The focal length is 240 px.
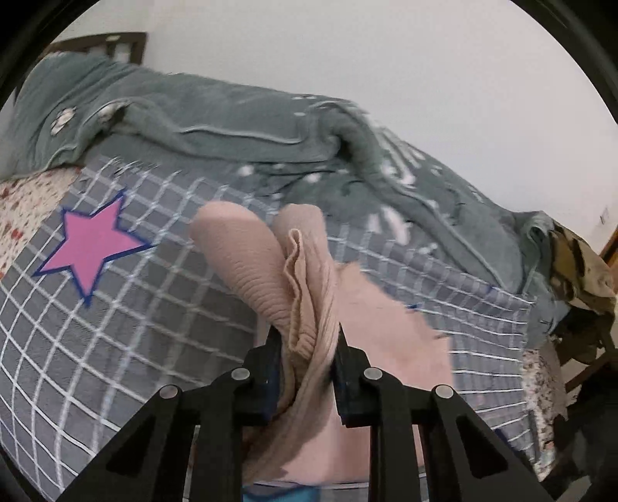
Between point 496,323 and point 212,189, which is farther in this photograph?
point 496,323

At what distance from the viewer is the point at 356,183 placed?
386 millimetres

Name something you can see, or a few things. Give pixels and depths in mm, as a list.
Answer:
- pink sweater (263, 270): 118 mm

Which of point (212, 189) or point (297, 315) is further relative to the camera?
point (212, 189)

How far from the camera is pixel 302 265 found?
0.12m

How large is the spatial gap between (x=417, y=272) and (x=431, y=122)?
522mm

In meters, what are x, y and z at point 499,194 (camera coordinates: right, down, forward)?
(0.713, -0.271, 0.627)

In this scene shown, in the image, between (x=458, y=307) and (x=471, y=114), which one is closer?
(x=458, y=307)

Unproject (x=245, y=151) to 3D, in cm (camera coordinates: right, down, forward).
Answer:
(-9.9, -19.3, 34.9)

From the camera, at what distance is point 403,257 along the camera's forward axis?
40.3 cm

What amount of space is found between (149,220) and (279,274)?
262 millimetres

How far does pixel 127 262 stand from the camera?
8.95 inches

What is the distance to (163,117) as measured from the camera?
0.950 feet

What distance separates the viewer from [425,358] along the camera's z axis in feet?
0.89

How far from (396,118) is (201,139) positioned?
22.83 inches

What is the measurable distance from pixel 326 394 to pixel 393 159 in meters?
0.50

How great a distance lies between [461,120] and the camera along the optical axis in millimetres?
525

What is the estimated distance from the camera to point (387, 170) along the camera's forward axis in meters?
0.40
